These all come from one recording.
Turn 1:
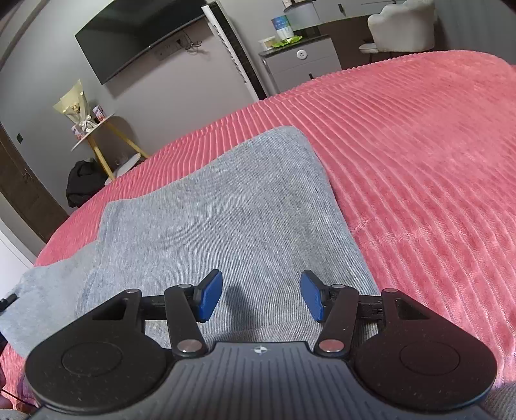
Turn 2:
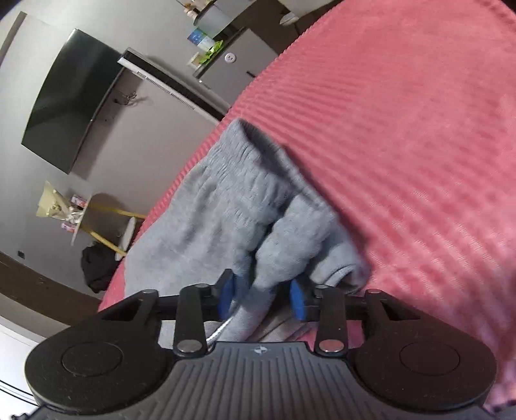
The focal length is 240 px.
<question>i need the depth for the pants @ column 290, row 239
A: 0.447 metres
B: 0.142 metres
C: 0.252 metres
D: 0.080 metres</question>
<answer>B</answer>
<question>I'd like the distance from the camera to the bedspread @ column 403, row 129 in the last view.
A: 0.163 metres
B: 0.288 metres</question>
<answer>A</answer>
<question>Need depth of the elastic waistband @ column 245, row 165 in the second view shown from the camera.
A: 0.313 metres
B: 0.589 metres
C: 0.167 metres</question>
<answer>C</answer>
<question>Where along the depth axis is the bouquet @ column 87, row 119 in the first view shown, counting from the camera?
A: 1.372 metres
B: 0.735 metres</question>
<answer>A</answer>
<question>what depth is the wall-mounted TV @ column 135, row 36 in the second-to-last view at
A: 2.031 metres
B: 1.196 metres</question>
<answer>B</answer>
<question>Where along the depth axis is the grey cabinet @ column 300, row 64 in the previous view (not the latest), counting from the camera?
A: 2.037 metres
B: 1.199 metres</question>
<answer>B</answer>
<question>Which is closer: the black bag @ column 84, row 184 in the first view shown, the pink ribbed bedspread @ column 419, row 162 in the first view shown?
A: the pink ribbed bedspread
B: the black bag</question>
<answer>A</answer>
